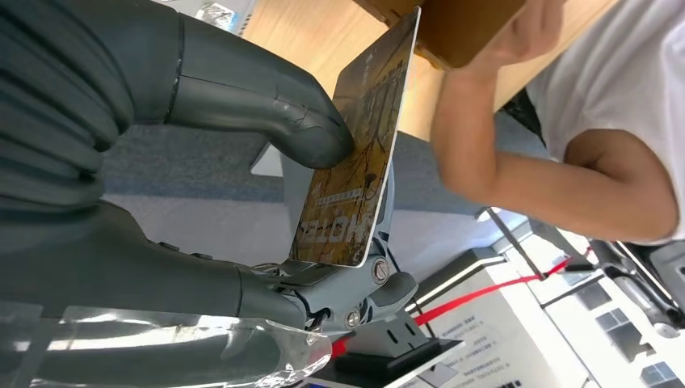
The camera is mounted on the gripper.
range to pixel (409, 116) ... 17.0 in
